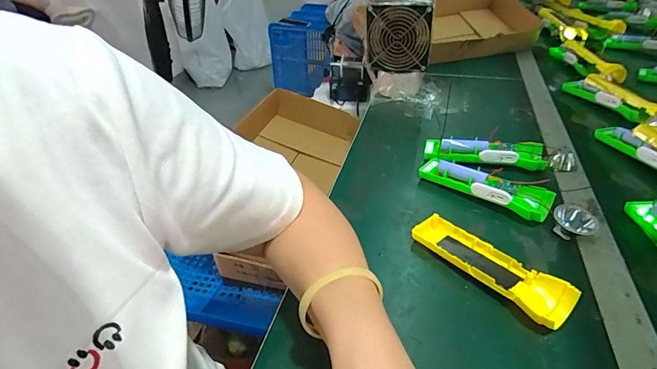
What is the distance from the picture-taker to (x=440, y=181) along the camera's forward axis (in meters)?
0.517

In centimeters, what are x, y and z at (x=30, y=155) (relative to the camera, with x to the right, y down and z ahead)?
(-13.0, -1.3, 16.8)

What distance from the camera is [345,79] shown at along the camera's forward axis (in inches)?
44.18

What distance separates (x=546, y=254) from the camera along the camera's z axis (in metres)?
0.419

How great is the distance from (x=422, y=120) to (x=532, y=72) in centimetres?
37.6

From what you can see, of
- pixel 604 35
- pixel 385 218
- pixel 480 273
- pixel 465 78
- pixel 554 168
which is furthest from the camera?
pixel 604 35

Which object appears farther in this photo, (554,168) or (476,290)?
(554,168)

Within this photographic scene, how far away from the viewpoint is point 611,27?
1.016 meters

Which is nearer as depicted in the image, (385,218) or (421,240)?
(421,240)

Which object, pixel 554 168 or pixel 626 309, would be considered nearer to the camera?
pixel 626 309

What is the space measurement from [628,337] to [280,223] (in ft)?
1.068

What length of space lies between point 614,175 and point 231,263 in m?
0.623

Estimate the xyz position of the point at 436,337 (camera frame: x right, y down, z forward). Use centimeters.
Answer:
(9.8, 13.9, 34.9)

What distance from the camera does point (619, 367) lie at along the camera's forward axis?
32.1 centimetres

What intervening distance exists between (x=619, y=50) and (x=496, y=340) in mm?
970

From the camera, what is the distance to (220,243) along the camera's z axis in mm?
296

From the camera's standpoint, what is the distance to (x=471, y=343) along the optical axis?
34.2 cm

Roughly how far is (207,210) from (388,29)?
0.591 metres

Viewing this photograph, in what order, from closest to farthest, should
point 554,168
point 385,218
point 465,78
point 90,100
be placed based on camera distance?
point 90,100 → point 385,218 → point 554,168 → point 465,78

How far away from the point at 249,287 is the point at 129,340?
46.2 centimetres

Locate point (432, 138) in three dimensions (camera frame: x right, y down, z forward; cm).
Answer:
(16.1, -7.2, 59.4)

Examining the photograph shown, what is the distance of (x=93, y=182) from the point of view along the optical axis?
0.618 ft

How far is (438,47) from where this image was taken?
896 mm
